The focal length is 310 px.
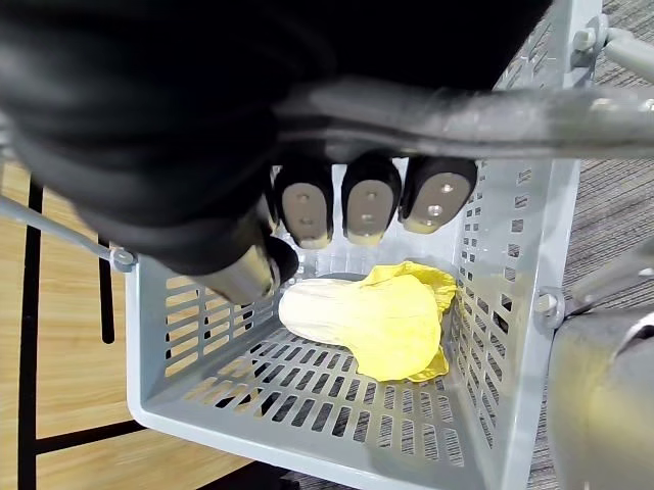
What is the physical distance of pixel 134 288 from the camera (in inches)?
9.54

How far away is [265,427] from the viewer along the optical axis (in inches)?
9.32

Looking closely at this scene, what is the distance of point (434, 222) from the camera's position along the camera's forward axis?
0.324ft

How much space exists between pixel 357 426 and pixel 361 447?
21 millimetres

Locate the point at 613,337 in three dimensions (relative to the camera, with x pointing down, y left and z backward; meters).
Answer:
(0.022, -0.080, -0.082)

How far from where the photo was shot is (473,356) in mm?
242

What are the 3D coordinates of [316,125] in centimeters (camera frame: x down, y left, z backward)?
(-2.7, 0.0, -6.4)

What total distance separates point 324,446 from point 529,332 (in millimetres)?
157

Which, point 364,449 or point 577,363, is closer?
point 577,363

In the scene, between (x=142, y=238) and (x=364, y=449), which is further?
(x=364, y=449)

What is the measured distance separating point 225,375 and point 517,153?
0.296m

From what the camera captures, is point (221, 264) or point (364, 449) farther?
point (364, 449)

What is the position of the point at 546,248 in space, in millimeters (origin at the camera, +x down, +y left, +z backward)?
(-4, -106, -144)

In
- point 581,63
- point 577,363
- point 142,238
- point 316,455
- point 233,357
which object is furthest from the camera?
point 233,357

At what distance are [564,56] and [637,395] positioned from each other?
143 millimetres

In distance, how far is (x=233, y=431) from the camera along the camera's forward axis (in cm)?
23.2

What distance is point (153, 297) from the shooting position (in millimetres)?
252

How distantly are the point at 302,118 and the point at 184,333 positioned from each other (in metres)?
0.265

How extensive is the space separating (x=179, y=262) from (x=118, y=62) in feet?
0.130

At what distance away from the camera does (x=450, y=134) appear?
0.205 ft

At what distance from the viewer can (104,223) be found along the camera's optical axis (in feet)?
0.186

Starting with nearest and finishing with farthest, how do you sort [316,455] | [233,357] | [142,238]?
[142,238] → [316,455] → [233,357]

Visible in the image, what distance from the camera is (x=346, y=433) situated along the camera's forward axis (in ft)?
0.764
